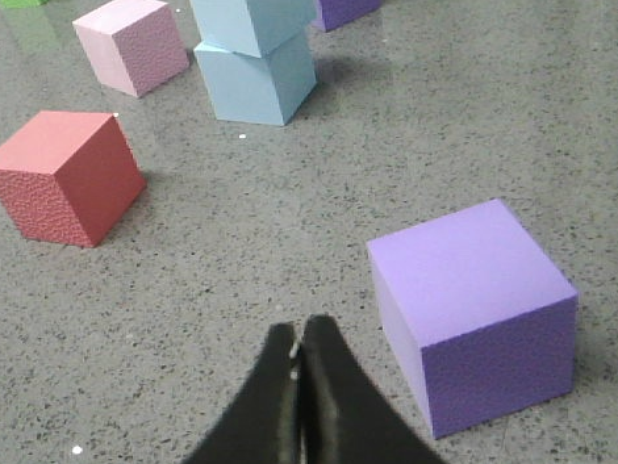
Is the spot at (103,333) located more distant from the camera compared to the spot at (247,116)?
no
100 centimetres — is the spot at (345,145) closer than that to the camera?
yes
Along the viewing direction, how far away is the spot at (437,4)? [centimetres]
roughly 56.4 centimetres
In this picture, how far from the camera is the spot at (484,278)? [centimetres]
roughly 25.1 centimetres
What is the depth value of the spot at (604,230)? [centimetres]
roughly 33.7 centimetres
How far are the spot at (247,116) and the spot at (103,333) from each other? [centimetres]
roughly 19.9 centimetres
